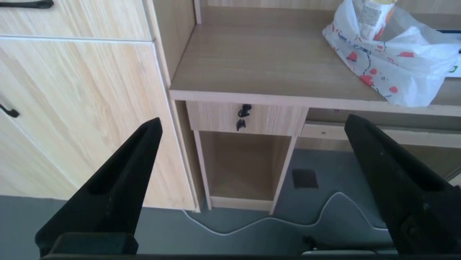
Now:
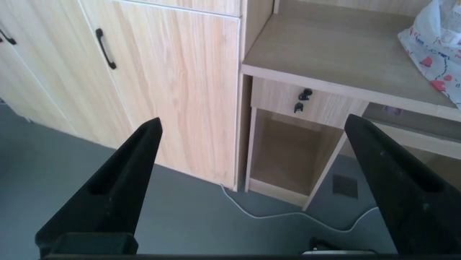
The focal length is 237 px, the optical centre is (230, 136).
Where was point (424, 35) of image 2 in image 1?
[345, 32]
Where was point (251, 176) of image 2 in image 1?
[211, 195]
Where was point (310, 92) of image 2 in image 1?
[249, 107]
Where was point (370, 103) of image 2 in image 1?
[310, 108]
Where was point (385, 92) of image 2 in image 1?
[321, 96]
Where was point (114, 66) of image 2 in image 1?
[15, 114]
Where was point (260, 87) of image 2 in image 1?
[196, 110]
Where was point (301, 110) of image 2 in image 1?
[244, 126]
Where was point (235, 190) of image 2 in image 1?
[198, 211]
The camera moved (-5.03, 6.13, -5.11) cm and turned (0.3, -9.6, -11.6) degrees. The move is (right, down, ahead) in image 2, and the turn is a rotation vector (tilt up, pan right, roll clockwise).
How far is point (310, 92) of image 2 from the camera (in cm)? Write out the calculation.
In image 1: (249, 107)
Lens distortion: small
Without the rotation = (249, 107) rotated by (-0.3, 9.6, 11.6) degrees = (295, 116)
Shift in y = 116 - 92 = 24 px
Pixels from centre = 116 - 136 = -20 px
Depth = (focal length * move down - pixels from centre * move ahead) / shift = (237 * 6.13 - (-20) * (-5.11)) / 24 = (1452.81 - 102.2) / 24 = 1350.61 / 24 = 56.3 cm
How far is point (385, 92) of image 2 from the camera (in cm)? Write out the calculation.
In image 1: (321, 96)
Lens distortion: small
Without the rotation = (321, 96) rotated by (-0.3, 9.6, 11.6) degrees = (377, 119)
Shift in y = 119 - 92 = 27 px
Pixels from centre = 119 - 136 = -17 px
Depth = (focal length * move down - pixels from centre * move ahead) / shift = (237 * 6.13 - (-17) * (-5.11)) / 27 = (1452.81 - 86.87) / 27 = 1365.94 / 27 = 50.6 cm
